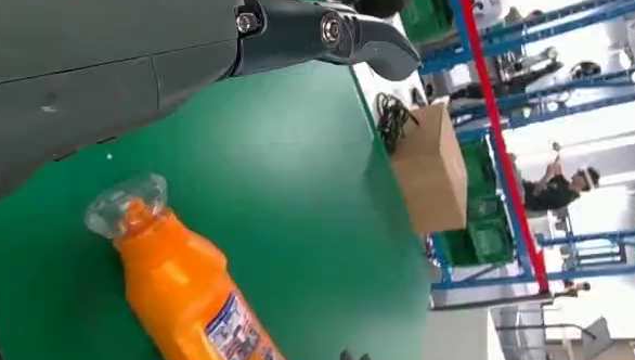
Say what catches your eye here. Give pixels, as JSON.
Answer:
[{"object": "table bottle", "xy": [204, 331]}]

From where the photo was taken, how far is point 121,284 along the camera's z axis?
14.39 inches

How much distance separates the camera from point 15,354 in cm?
28.4

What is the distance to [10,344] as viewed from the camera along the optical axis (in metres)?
0.283

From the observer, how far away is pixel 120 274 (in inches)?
14.42
